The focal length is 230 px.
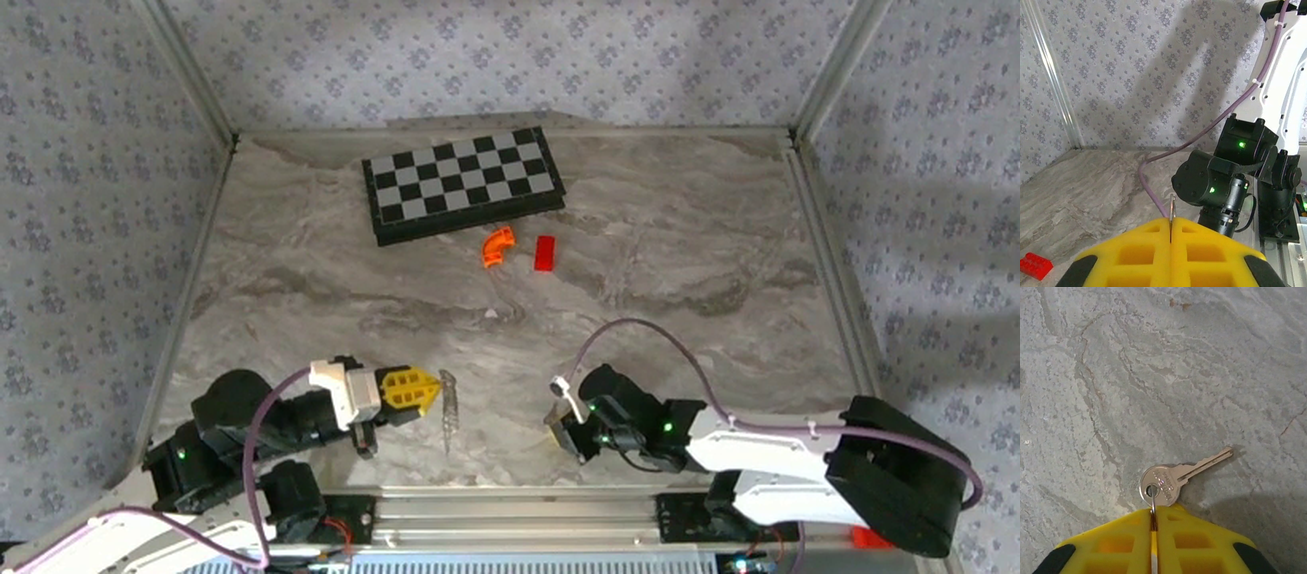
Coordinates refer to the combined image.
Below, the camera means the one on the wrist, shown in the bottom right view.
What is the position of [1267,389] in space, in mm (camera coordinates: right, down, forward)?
(43, -17, 98)

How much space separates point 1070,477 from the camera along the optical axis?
0.11 m

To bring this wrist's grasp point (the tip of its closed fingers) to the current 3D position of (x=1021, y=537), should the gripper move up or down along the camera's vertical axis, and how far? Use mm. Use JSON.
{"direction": "down", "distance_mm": 18}

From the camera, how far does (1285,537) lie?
0.283 ft

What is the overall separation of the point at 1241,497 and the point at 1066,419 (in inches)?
3.59

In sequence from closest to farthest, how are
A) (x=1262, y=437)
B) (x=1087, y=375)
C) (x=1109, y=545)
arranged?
1. (x=1109, y=545)
2. (x=1262, y=437)
3. (x=1087, y=375)

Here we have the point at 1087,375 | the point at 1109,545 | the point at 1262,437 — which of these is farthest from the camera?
the point at 1087,375

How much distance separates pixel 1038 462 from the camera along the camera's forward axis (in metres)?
0.12

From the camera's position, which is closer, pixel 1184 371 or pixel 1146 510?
pixel 1146 510

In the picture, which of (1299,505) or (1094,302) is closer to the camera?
(1299,505)

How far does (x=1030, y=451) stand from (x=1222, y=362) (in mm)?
107

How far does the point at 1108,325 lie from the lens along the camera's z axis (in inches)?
4.92

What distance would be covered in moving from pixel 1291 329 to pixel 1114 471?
0.10 m

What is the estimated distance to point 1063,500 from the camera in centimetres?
11.1

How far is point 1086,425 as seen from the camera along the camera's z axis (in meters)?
0.12

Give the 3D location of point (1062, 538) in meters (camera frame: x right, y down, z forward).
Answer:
(-0.048, 0.051, 0.107)

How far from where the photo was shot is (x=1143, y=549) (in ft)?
0.20

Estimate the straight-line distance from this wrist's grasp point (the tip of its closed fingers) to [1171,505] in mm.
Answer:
9

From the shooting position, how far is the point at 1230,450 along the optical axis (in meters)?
0.10

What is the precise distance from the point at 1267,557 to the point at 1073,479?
0.09 m

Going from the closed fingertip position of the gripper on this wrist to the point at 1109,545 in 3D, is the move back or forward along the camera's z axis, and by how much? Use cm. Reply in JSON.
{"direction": "back", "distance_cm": 2.1}

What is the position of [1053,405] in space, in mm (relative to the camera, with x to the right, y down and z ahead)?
(-60, -13, 123)

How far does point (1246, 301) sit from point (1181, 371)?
0.142 ft

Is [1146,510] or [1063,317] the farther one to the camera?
[1063,317]

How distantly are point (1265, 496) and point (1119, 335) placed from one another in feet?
0.34

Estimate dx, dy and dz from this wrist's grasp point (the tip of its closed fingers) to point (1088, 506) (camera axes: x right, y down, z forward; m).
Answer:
(-0.031, 0.000, 0.014)

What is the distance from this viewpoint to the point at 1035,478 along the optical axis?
0.12 metres
